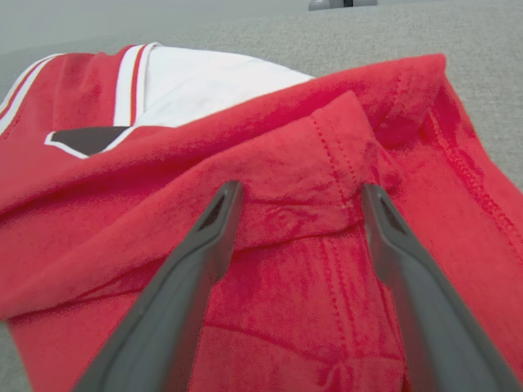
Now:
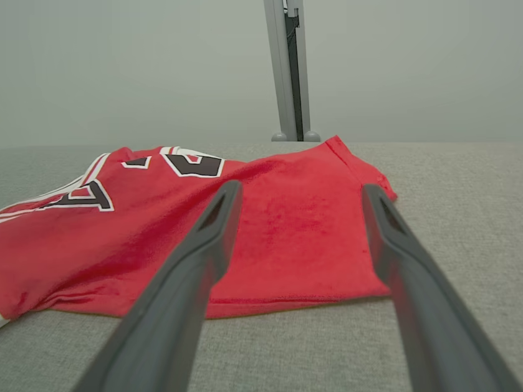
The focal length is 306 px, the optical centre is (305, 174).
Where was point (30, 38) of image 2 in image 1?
out of view
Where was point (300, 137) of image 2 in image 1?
[349, 0]
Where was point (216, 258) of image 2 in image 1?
on the gripper
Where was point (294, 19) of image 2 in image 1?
out of view
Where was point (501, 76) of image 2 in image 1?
out of view
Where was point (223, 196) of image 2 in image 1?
on the gripper
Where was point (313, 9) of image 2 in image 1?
out of view
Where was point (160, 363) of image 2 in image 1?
on the gripper
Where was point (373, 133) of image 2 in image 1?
out of view
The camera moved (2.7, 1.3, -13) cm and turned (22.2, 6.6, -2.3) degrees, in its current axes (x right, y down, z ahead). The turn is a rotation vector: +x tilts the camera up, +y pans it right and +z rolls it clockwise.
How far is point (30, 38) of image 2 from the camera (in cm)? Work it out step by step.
In image 1: out of view, so can't triangulate
Depth by eye ~ 68.4 cm
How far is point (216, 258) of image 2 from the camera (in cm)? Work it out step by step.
In image 1: it moves with the camera, so can't triangulate
Depth by eye ~ 8.2 cm
